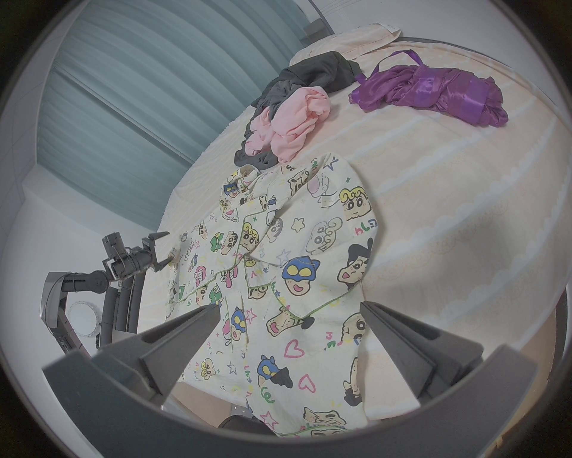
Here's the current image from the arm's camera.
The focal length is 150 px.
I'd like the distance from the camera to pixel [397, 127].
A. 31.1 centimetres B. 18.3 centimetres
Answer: B.
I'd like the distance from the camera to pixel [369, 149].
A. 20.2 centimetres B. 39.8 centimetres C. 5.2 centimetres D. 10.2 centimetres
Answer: A.
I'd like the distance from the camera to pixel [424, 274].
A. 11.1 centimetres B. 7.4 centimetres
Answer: A.
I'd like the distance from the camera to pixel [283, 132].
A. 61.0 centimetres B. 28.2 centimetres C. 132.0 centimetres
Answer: B.
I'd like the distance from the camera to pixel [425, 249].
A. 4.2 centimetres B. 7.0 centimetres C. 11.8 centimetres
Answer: C.
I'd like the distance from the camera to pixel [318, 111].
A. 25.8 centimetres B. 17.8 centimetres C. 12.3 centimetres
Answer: A.
